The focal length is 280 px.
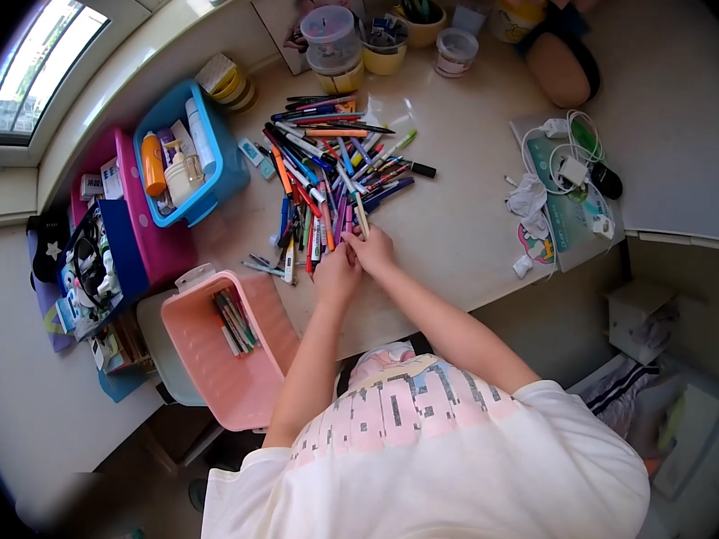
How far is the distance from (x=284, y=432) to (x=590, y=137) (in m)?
0.854

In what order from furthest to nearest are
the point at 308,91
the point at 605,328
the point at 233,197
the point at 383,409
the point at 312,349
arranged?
the point at 605,328 → the point at 233,197 → the point at 308,91 → the point at 312,349 → the point at 383,409

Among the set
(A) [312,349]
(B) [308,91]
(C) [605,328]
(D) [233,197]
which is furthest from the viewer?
(C) [605,328]

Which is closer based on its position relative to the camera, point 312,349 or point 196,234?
point 312,349

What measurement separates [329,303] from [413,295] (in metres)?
0.135

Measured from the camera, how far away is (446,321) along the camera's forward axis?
36.9cm

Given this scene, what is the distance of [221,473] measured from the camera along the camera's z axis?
25.1cm

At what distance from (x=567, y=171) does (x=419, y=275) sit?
1.369ft

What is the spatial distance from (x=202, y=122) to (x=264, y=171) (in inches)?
6.97

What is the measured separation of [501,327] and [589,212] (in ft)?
3.531

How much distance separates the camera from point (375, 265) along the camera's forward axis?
462mm

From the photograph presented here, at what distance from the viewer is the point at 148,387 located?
0.683m

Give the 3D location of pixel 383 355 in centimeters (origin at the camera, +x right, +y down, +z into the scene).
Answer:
(4.1, 15.1, 47.4)

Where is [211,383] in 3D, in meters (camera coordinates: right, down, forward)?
(-0.321, 0.241, 0.501)

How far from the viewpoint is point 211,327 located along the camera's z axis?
56.0 cm

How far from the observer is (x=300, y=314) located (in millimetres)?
600

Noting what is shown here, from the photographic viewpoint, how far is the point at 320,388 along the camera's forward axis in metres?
0.374

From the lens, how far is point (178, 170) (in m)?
0.433

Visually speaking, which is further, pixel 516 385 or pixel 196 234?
pixel 196 234

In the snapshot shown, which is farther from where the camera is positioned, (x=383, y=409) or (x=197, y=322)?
(x=197, y=322)

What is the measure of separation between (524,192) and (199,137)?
0.660 meters

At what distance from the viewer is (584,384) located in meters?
1.090

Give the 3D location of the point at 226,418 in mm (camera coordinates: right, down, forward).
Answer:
(-288, 312, 481)
